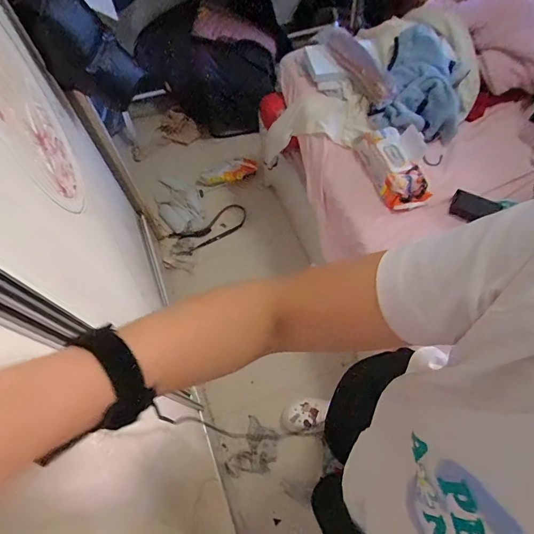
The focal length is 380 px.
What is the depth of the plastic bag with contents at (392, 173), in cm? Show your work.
Endpoints: (380, 130), (422, 205)
Physical size ≈ 23.0 cm
Apparent size = √((422 - 380)² + (205 - 130)²) = 86 px
Distance = focal length × physical size / apparent size = 380 × 23.0 / 86 = 101.6 cm
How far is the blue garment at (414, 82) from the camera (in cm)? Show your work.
Endpoints: (416, 22), (378, 129)
Physical size ≈ 33.9 cm
Apparent size = √((416 - 378)² + (129 - 22)²) = 114 px
Distance = focal length × physical size / apparent size = 380 × 33.9 / 114 = 113.0 cm
